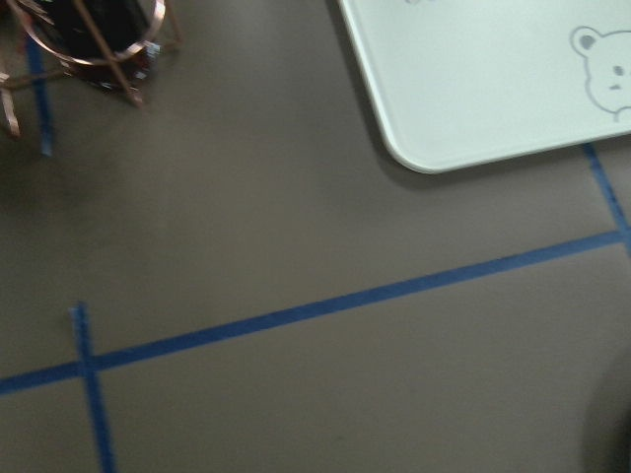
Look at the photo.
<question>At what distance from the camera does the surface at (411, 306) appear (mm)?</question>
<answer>~324mm.</answer>
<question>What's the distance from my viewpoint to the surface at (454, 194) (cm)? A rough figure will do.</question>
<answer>~35cm.</answer>
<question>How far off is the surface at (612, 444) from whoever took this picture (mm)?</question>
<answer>~314mm.</answer>
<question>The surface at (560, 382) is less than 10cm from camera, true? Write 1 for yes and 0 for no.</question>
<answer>0</answer>
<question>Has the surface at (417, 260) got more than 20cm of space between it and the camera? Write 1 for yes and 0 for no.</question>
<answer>1</answer>
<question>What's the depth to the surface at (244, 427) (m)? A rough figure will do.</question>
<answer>~0.30m.</answer>
